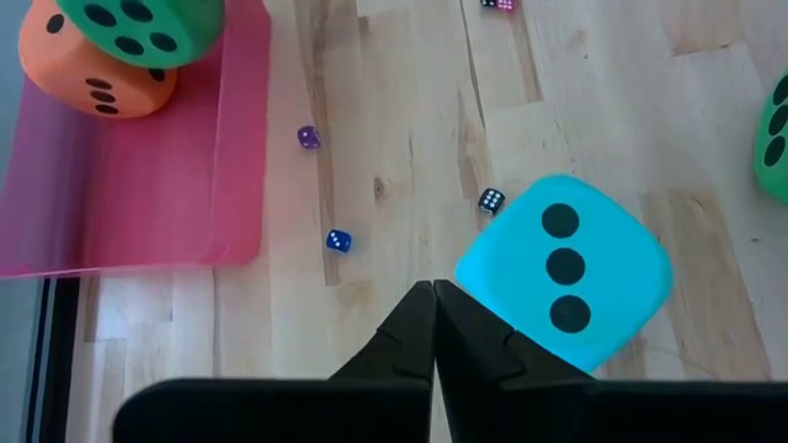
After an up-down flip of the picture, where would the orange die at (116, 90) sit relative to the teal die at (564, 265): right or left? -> Left.
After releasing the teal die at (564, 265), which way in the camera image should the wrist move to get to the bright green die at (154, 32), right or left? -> Left.
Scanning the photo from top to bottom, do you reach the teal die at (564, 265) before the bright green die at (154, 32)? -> No.
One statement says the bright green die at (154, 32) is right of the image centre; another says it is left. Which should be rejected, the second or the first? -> The first.
